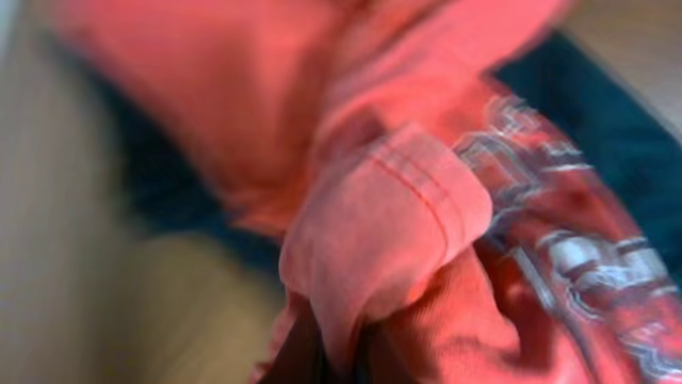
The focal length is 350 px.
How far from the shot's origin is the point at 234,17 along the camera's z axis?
0.261m

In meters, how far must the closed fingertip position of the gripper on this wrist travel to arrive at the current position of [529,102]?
0.174

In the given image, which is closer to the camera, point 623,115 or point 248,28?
point 623,115

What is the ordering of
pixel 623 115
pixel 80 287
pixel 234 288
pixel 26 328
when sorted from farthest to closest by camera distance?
pixel 26 328 → pixel 80 287 → pixel 234 288 → pixel 623 115

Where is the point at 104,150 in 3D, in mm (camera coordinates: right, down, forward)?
(-248, -42, 365)

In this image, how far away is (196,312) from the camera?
0.335m

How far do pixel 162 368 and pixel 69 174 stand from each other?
242mm

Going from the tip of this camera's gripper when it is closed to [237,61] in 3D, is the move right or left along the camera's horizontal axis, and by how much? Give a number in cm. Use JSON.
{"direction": "left", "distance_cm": 7.8}

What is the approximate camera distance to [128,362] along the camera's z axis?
384 millimetres

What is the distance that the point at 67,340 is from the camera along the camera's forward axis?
0.426 meters

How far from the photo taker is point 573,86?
0.624 ft

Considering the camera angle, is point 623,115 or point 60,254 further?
point 60,254

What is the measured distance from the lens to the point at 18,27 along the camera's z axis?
1.316 feet

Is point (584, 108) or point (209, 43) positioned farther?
point (209, 43)

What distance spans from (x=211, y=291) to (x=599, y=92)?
331 mm

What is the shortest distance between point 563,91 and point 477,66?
0.048m

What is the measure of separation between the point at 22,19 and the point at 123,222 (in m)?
0.270

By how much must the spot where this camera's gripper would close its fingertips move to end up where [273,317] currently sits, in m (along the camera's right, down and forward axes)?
(-0.056, 0.075, 0.205)

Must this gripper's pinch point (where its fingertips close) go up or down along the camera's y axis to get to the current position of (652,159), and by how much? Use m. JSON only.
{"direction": "up", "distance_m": 0.051}

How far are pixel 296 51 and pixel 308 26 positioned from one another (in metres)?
0.019

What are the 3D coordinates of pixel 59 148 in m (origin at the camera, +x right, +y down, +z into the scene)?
(-0.322, -0.049, 0.396)

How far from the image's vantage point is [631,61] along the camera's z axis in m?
0.184

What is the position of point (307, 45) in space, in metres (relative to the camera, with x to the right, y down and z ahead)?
(-0.022, -0.104, 0.246)

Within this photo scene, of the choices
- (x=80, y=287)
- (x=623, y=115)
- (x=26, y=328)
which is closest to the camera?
(x=623, y=115)

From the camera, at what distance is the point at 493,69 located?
0.202m

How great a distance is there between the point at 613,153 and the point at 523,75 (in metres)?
0.064

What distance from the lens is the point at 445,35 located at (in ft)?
0.659
